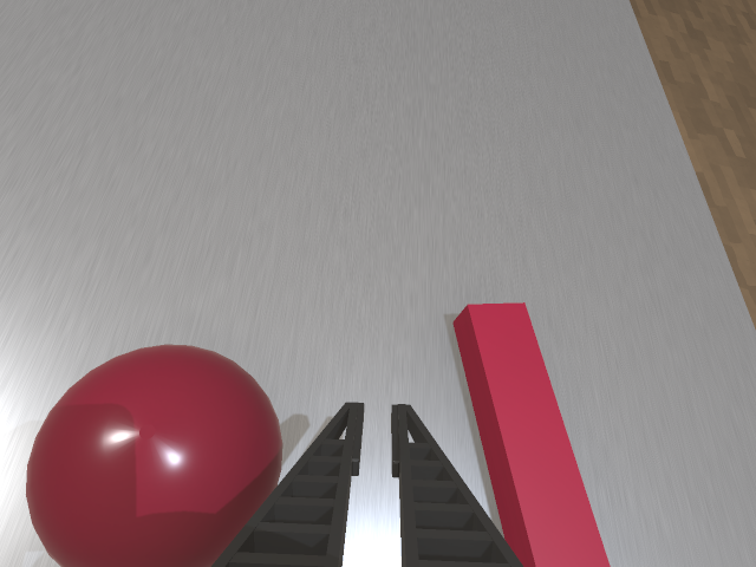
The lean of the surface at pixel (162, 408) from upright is 80°.
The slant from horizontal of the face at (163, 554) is 50°.
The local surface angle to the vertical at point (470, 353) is 0°.
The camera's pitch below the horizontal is 57°.
